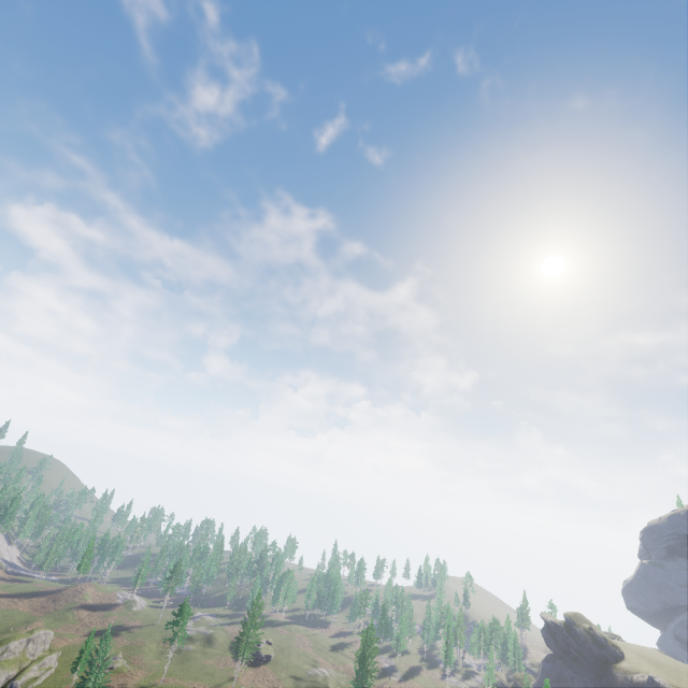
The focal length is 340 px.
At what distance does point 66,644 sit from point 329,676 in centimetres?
5334

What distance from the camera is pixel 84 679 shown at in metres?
49.6

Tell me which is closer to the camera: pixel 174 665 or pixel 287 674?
pixel 174 665

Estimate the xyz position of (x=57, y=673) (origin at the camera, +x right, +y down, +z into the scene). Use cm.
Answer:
(-4734, 5445, 5684)

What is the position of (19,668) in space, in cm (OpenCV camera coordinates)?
(-5061, 5061, 5372)

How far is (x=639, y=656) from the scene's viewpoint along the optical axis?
73.4 metres

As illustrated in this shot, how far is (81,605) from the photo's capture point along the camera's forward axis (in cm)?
7894

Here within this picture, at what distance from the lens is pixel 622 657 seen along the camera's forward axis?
2857 inches

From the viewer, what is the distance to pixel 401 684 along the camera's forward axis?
7831cm

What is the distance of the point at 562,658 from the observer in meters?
77.1

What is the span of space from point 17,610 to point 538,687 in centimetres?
11371

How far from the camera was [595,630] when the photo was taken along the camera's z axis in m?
77.9

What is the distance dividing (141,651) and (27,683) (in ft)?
70.8

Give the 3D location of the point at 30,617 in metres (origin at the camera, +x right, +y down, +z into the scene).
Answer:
(-65.13, 56.86, 71.50)

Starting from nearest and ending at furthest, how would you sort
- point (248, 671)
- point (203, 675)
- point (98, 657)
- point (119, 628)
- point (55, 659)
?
point (98, 657), point (55, 659), point (203, 675), point (248, 671), point (119, 628)

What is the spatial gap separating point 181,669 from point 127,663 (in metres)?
9.81

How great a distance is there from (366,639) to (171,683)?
35903mm

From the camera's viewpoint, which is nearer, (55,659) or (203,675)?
(55,659)

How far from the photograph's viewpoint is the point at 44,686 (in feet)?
174

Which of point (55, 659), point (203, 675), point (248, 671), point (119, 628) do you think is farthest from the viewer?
point (119, 628)

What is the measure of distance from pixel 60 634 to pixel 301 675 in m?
49.3

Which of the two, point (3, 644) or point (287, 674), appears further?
point (287, 674)

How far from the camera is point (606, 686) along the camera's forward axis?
225 feet
